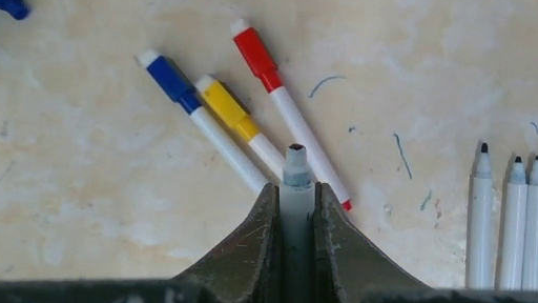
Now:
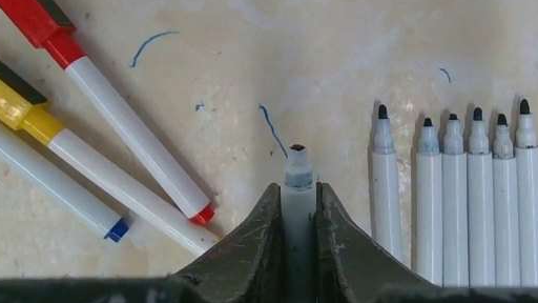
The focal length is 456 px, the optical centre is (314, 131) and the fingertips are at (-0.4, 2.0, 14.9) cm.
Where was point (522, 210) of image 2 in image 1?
out of view
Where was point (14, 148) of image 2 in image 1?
[225, 141]
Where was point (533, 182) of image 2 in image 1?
out of view
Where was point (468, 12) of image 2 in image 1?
out of view
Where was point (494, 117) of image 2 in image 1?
out of view
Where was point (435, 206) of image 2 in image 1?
[519, 224]
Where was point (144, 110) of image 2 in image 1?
[314, 127]
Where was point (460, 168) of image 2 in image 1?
out of view
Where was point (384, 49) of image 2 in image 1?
[489, 104]
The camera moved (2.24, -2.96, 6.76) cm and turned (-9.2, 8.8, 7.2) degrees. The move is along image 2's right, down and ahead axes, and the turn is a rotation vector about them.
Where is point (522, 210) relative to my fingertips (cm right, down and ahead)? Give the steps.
Same point in image 1: out of view, so can't triangulate
Depth: about 16.9 cm
Right of the camera = (x - centre x) * depth / focal length = (522 - 314) * 16.9 / 456 = 7.7 cm
Down from the camera = (y - centre y) * depth / focal length = (210 - 131) * 16.9 / 456 = 2.9 cm
Offset = (right, down, depth) - fingertips = (7.7, 2.9, 16.9) - (-0.4, 2.0, 14.9) = (8.1, 0.9, 2.0) cm
If I closed now, would that point be between the fingertips? no
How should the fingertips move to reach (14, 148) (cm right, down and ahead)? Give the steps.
Same point in image 1: (225, 141)
Lens distortion: small
With the camera's turn undone = (225, 141) rotated by (9.2, -8.8, -7.2) degrees = (146, 83)
Shift in x = 146 - 14 = 132 px
Pixels from centre = 146 - 314 = -168 px
Depth = (focal length * move right - pixels from centre * move ahead) / shift = (456 * 2.24 - (-168) * 6.76) / 132 = (1021.44 - (-1135.68)) / 132 = 2157.12 / 132 = 16.3 cm
Right of the camera = (x - centre x) * depth / focal length = (14 - 314) * 16.3 / 456 = -10.7 cm
Down from the camera = (y - centre y) * depth / focal length = (148 - 131) * 16.3 / 456 = 0.6 cm
Offset = (right, down, depth) - fingertips = (-10.7, 0.6, 16.3) - (-0.4, 2.0, 14.9) = (-10.3, -1.4, 1.4) cm
If I closed now, would that point be between the fingertips? no
